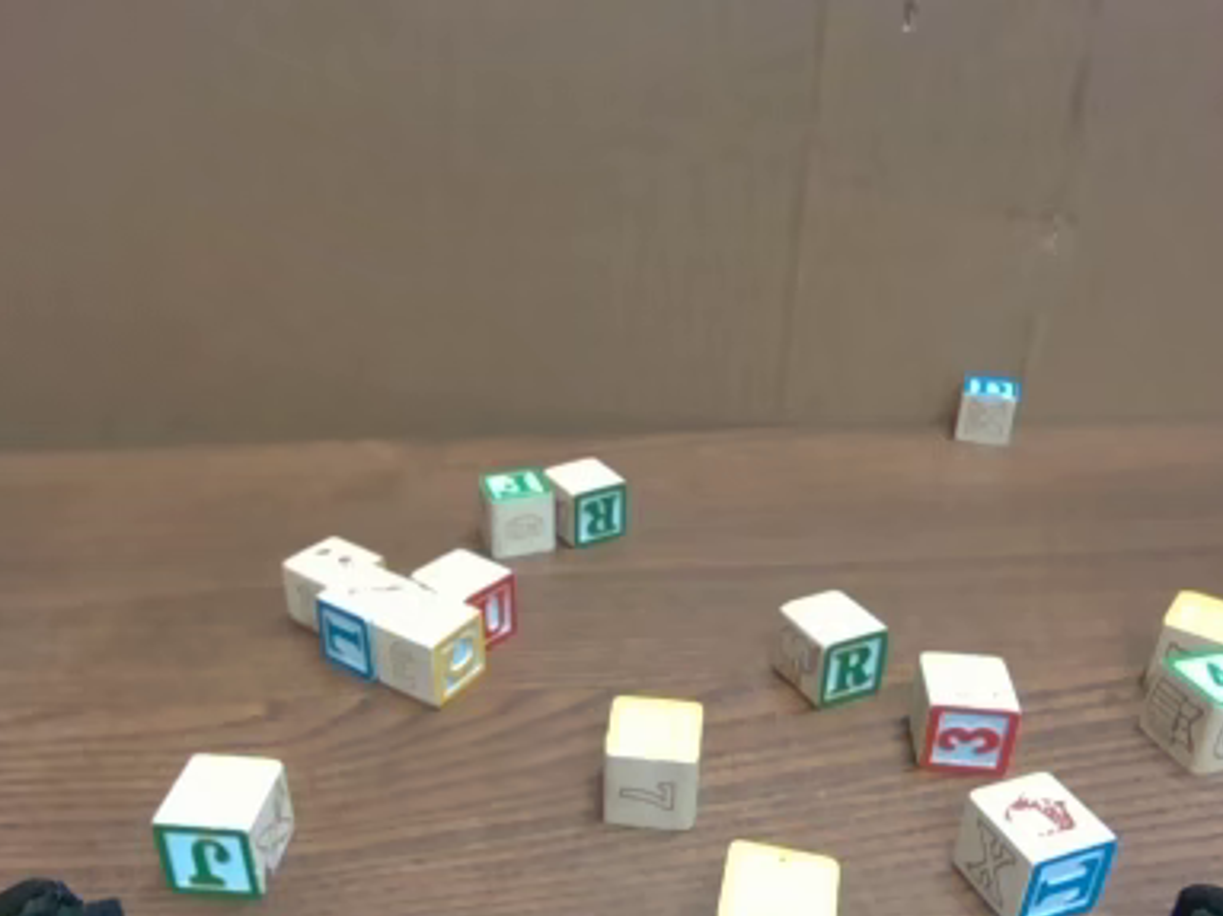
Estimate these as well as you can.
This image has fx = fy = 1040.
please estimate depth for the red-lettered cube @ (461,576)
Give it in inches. 16.5 inches
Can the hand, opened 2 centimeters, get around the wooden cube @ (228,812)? no
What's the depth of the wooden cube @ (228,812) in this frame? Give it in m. 0.303 meters
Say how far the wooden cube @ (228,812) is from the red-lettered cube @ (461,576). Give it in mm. 145 millimeters
